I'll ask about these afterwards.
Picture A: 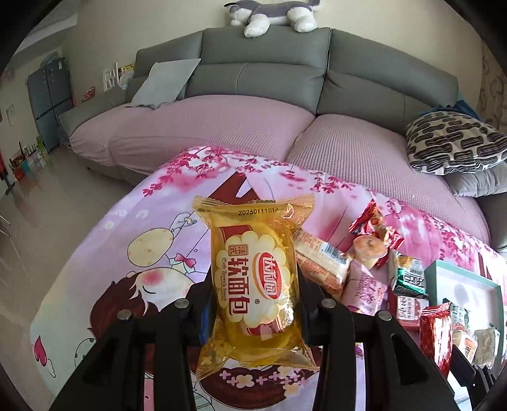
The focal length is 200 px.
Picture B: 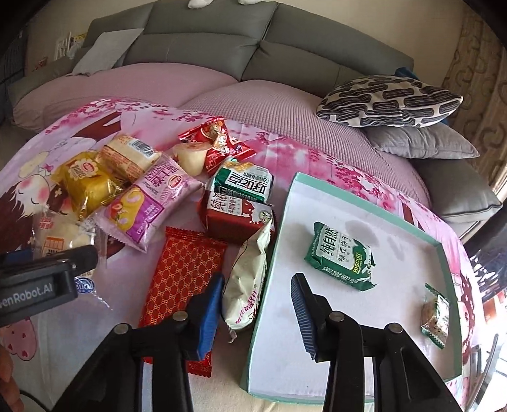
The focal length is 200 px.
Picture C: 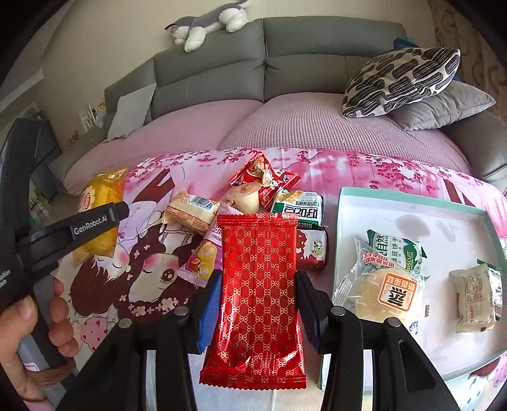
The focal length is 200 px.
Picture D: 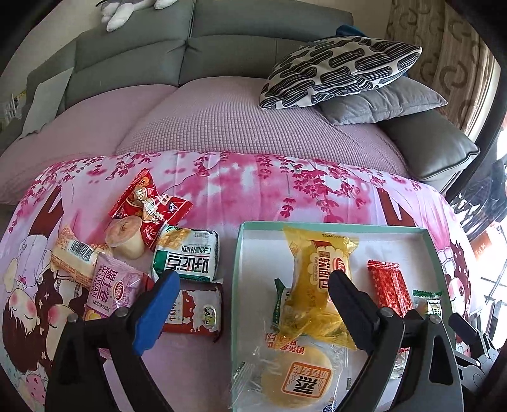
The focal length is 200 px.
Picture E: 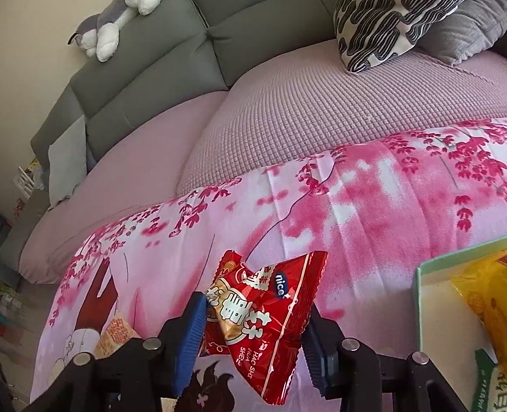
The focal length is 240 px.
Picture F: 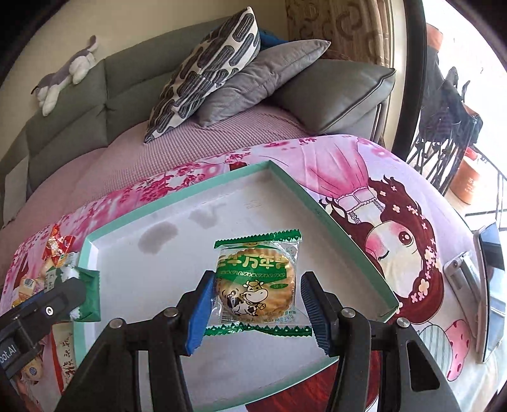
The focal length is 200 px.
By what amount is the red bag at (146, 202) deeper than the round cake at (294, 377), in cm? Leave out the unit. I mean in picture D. 9.0
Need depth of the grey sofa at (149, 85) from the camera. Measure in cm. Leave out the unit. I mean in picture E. 80.4
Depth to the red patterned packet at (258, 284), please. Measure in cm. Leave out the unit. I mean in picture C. 11.3
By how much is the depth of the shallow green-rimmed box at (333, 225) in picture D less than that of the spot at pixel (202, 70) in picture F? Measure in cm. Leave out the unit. 11.4
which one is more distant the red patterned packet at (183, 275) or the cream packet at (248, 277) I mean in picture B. red patterned packet
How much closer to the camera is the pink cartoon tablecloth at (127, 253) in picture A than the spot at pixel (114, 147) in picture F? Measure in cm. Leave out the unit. 30.0
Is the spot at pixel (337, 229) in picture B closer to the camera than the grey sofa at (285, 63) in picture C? Yes.
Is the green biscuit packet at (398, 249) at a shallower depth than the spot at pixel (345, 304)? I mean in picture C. No.
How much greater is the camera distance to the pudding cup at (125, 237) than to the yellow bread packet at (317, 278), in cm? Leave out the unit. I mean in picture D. 3.8
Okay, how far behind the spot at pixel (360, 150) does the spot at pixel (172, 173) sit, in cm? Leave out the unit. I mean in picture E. 24.9
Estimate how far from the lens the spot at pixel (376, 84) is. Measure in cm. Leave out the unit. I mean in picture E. 28.0
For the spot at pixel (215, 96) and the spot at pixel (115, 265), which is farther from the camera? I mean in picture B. spot at pixel (215, 96)
